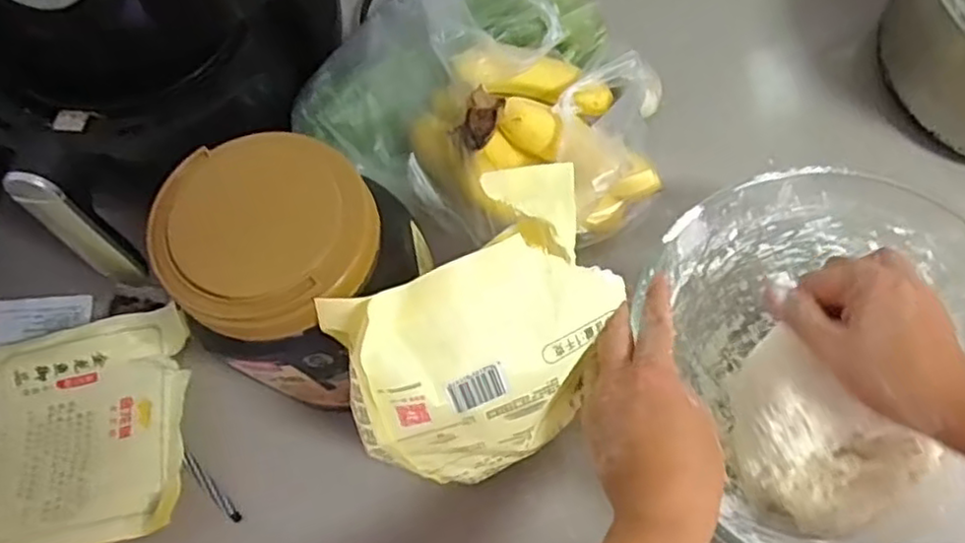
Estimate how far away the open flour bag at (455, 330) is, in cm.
39.2
